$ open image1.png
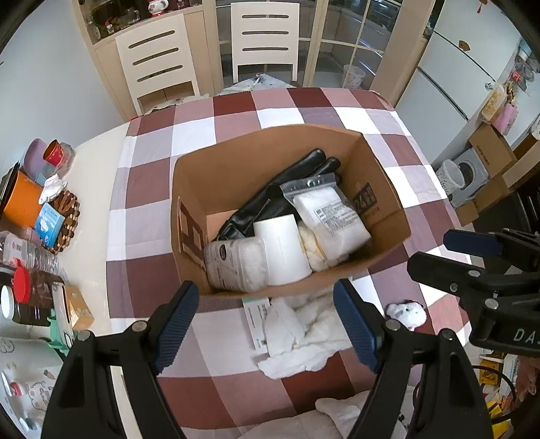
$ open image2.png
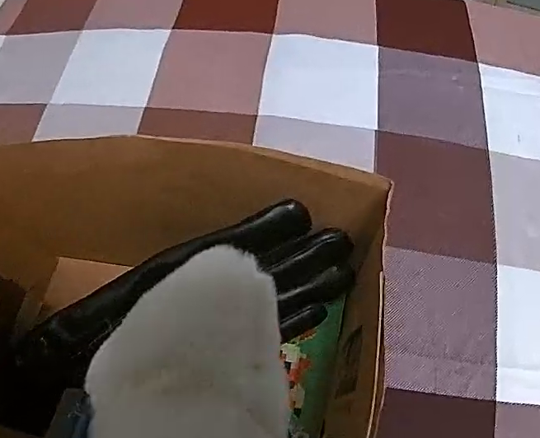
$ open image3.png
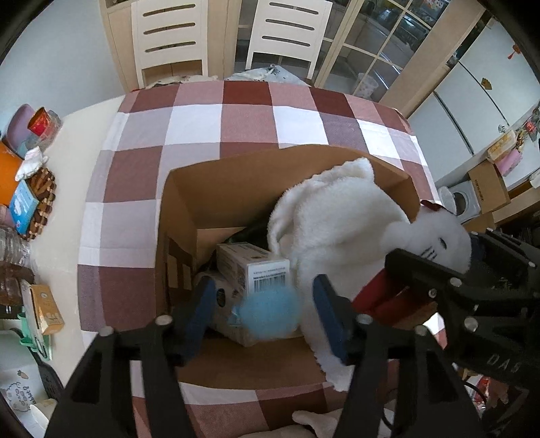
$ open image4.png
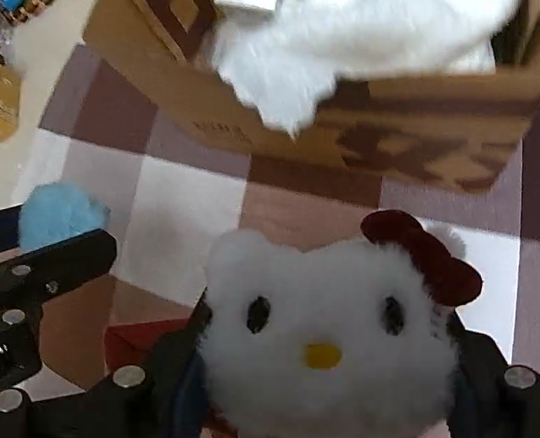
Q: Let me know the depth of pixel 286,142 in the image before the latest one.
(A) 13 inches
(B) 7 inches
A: (A)
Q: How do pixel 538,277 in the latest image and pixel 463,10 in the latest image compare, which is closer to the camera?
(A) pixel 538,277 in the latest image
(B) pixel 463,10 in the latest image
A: (B)
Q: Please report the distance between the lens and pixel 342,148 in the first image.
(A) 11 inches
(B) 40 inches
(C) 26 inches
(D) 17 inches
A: (A)
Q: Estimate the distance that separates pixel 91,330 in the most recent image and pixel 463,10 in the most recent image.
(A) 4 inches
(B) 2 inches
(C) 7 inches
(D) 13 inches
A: (D)
